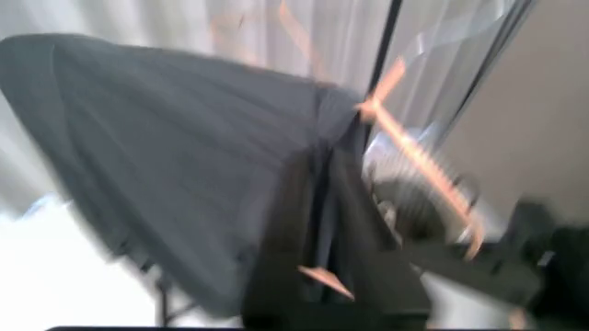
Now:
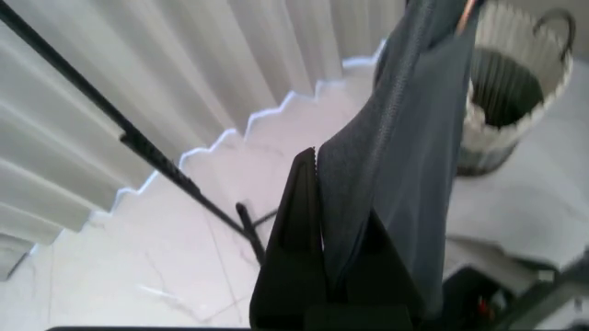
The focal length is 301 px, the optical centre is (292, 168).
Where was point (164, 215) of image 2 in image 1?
[78, 242]
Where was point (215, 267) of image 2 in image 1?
[110, 316]
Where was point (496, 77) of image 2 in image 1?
[421, 210]
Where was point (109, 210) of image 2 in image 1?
[18, 218]
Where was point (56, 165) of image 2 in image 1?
out of view
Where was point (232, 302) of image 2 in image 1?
out of view
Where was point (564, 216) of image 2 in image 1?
out of view
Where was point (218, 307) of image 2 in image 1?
out of view
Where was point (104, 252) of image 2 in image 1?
out of view
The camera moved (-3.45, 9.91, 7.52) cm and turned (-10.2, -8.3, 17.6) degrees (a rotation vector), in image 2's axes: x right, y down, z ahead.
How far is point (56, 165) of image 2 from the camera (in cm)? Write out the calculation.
In image 1: out of view, so can't triangulate
Depth by eye ≈ 123.9 cm
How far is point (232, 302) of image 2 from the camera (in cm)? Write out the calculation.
In image 1: out of view, so can't triangulate
Depth by eye ≈ 112.4 cm
